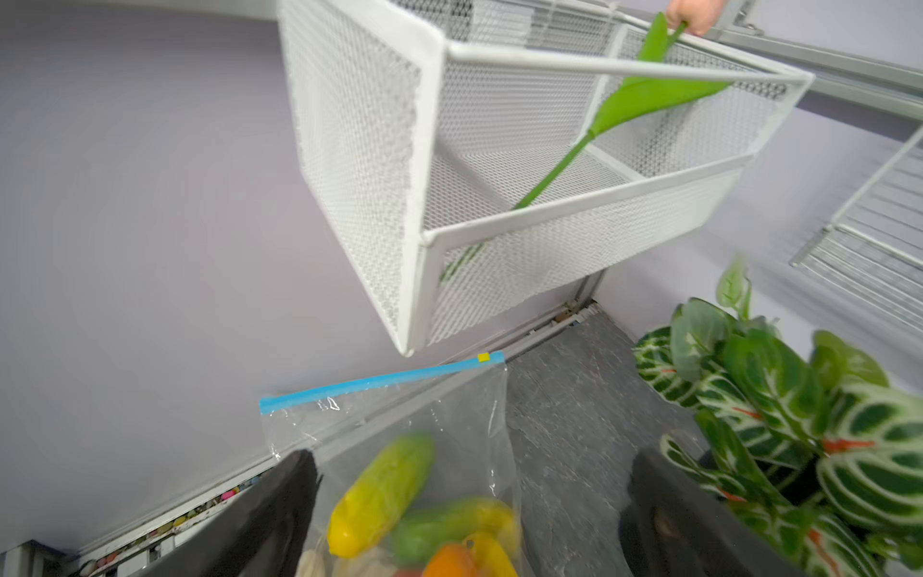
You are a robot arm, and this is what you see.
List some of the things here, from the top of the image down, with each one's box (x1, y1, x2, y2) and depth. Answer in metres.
green leafy potted plant: [635, 258, 923, 577], 0.162 m
yellow green papaya: [327, 432, 435, 558], 0.319 m
yellow green papaya: [391, 497, 521, 566], 0.310 m

